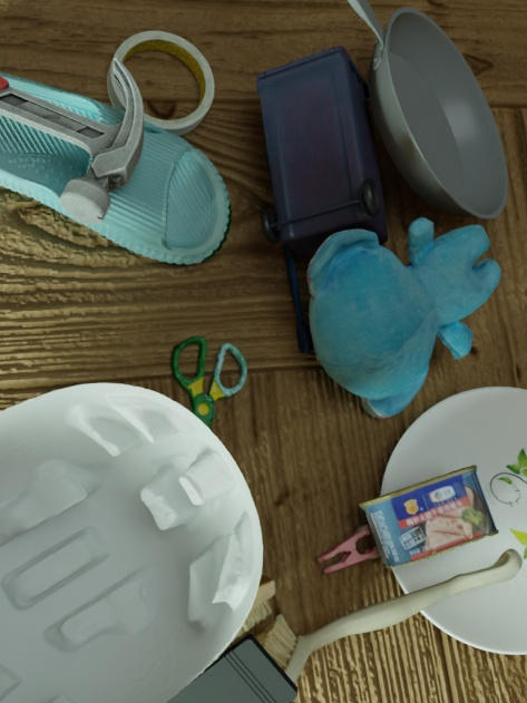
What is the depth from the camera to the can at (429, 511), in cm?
83.8
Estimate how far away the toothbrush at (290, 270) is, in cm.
90.3
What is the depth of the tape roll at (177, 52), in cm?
89.7
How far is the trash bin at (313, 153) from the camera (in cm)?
87.0
